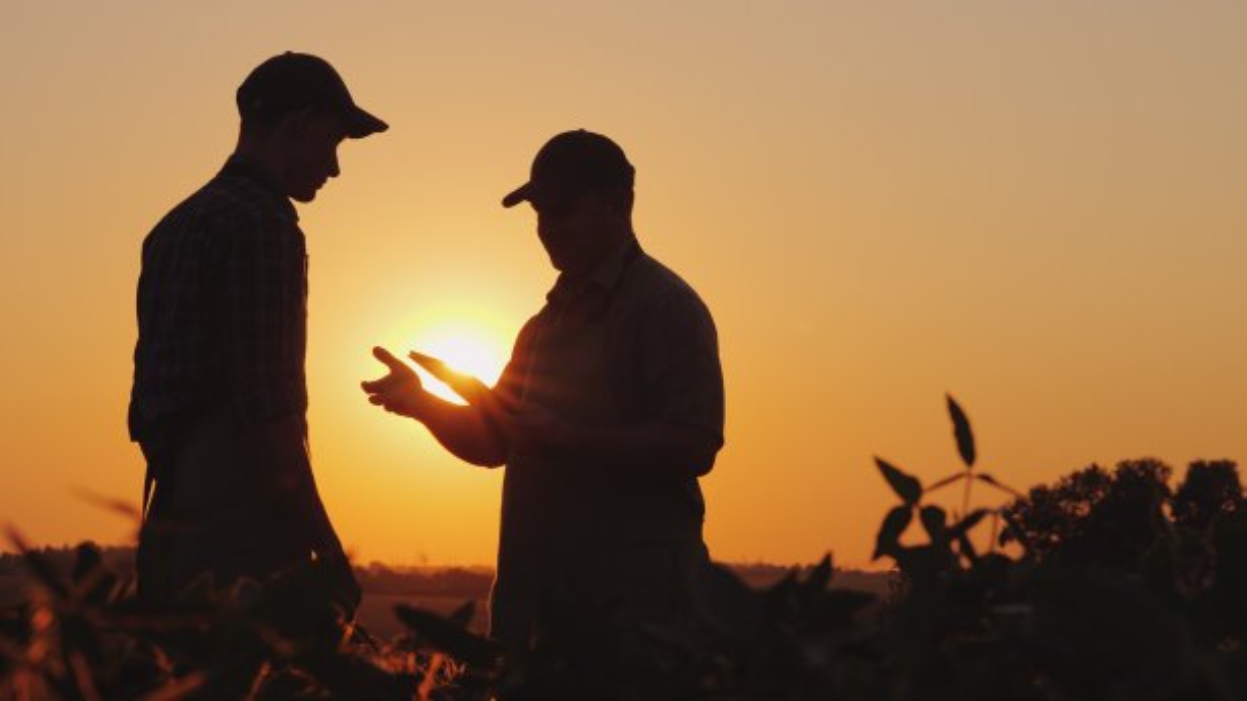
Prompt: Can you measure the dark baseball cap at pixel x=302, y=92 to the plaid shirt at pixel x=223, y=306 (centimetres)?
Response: 46.9 cm.

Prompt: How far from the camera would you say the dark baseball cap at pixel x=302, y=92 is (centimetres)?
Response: 470.6 cm.

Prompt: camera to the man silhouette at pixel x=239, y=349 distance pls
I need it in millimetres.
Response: 4433 mm.

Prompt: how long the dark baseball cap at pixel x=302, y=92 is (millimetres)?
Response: 265 mm.

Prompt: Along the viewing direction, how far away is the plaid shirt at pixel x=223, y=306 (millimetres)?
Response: 4463 mm.

